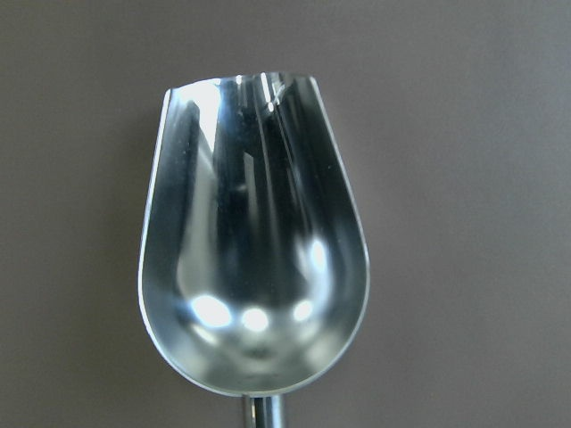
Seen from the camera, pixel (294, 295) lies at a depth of 0.197 metres.
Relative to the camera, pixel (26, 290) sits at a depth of 0.228 metres.
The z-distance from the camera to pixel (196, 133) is 0.194 metres.
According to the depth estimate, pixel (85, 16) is 0.221 metres from the camera.
